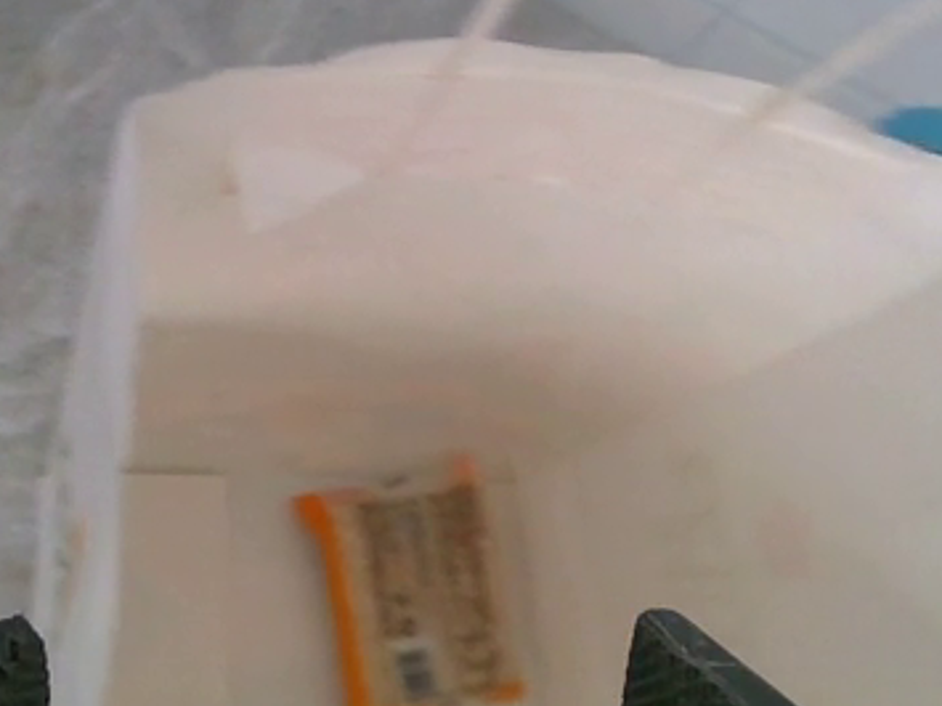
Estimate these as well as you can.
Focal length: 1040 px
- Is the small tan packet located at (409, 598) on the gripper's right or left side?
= right
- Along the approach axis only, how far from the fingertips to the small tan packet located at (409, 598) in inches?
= 10
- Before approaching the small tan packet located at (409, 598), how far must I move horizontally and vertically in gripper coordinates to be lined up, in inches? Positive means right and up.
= 1, -9
